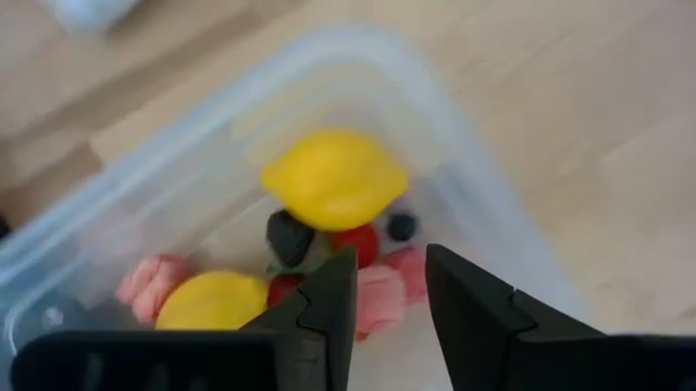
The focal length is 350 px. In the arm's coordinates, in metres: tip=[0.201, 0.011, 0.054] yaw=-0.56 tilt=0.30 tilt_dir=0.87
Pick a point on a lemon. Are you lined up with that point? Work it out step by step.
Lemon: at (334, 178)
Going straight down, the gripper lands at: (368, 234)
Offset right in the image: about -0.016 m
Offset up in the image: about 0.025 m
Image right, in the arm's axes = (cos(yaw), sin(yaw)) = (cos(-0.56), sin(-0.56)) = (0.847, -0.531)
Image up, in the arm's axes = (-sin(yaw), cos(yaw)) = (0.531, 0.847)
Move = offset right * image right + offset up * image up = -0.016 * (0.847, -0.531) + 0.025 * (0.531, 0.847) = (0.000, 0.030) m
Target = tip + move = (0.201, 0.011) + (0.000, 0.030) = (0.201, 0.041) m
Length of the move = sqrt(0.000^2 + 0.030^2) = 0.030 m
Lined up (within 0.02 m)? 0.030 >= 0.02, so no
